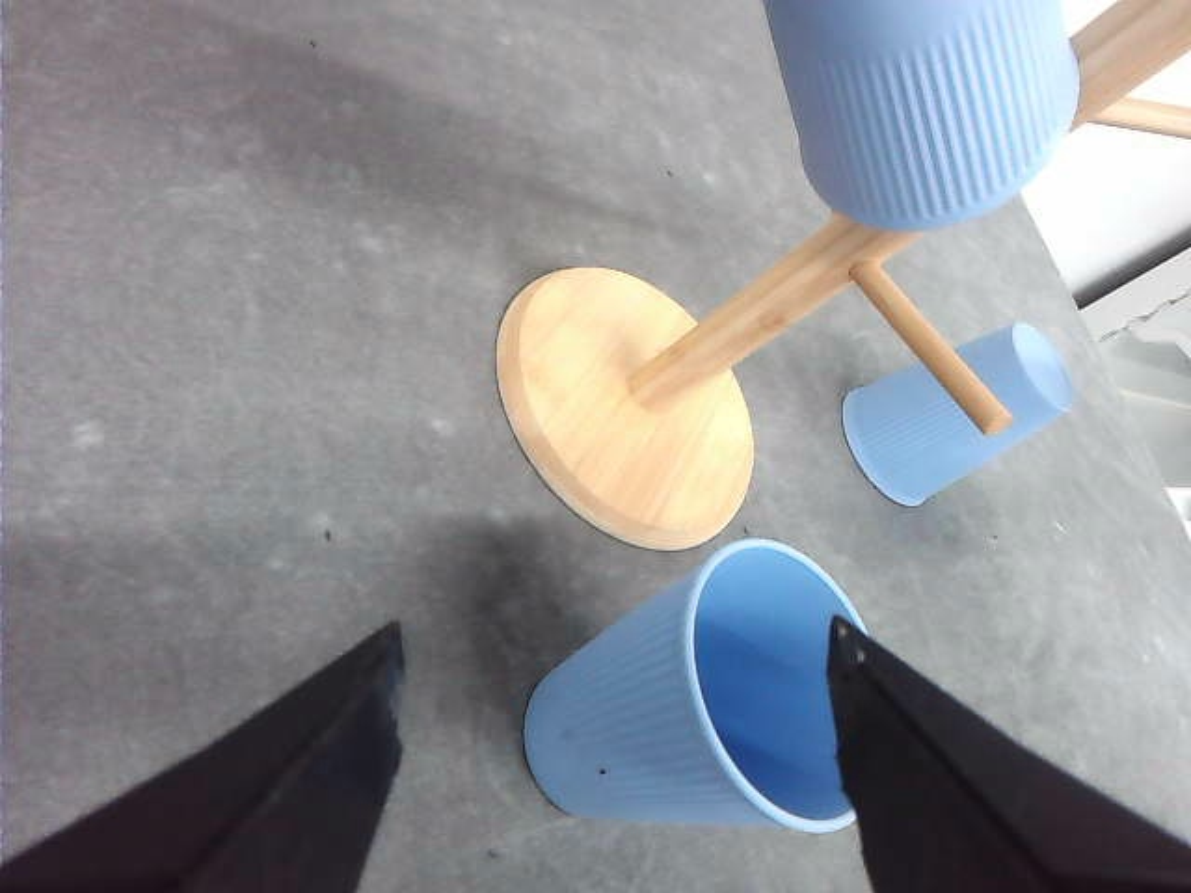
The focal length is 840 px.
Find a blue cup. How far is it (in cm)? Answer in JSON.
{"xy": [689, 717], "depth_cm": 22.7}
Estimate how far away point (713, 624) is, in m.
0.305
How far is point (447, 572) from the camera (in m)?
0.322
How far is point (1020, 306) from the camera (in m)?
0.826
